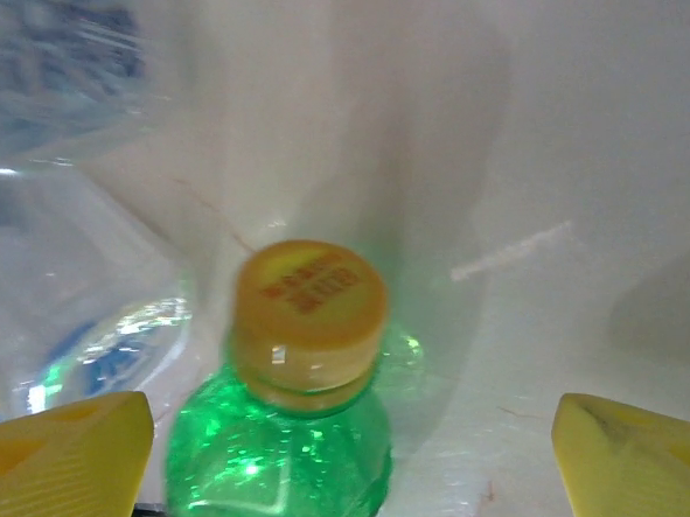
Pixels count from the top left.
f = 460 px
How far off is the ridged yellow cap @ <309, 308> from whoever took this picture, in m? 0.082 m
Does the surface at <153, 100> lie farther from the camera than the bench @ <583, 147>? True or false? True
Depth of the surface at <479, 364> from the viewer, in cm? 11.4 cm
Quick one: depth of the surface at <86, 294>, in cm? 20.6 cm
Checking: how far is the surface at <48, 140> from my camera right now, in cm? 16.0 cm
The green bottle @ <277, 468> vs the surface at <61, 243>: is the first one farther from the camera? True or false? False
